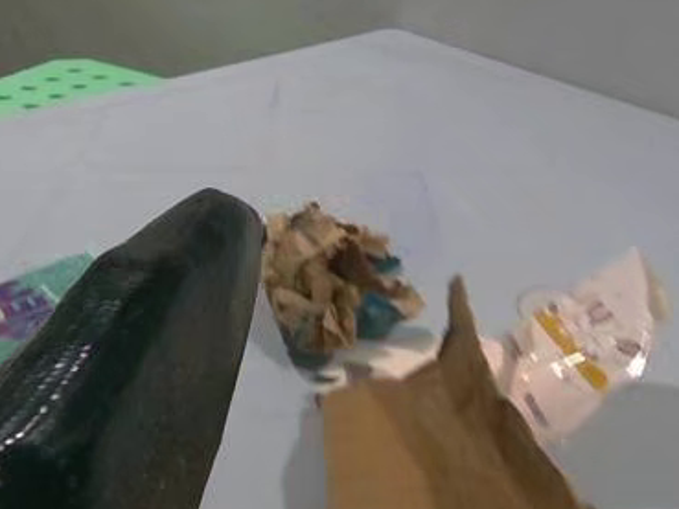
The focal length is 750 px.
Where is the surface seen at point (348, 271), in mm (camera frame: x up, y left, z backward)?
(-7, -4, -352)

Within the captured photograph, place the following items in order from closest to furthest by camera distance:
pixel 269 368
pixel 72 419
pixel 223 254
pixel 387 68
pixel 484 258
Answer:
pixel 72 419
pixel 223 254
pixel 269 368
pixel 484 258
pixel 387 68

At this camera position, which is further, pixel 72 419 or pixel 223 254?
pixel 223 254

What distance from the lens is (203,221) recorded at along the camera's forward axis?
91 millimetres

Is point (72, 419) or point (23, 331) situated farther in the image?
point (23, 331)

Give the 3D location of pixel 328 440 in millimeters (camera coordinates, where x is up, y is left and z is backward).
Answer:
(-67, 4, -284)

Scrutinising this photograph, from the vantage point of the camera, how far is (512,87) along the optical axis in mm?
790

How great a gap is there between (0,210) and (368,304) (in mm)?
217

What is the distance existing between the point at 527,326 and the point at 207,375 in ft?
0.861

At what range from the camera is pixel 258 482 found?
293mm

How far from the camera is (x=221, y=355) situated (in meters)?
0.092

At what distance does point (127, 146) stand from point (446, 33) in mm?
467

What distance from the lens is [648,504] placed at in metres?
0.300

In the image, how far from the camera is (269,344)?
358 mm

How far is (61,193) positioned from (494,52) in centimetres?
55.0

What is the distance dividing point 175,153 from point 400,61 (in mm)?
371

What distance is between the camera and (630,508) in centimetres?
29.9

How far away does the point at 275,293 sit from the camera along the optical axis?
34.9 cm

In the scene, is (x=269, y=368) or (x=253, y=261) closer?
(x=253, y=261)

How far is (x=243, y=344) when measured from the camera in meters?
0.103

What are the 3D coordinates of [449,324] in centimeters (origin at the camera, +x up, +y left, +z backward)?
(-2.8, -4.4, -30.1)

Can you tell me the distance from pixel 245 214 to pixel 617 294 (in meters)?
0.250

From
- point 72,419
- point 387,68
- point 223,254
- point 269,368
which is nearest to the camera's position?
point 72,419
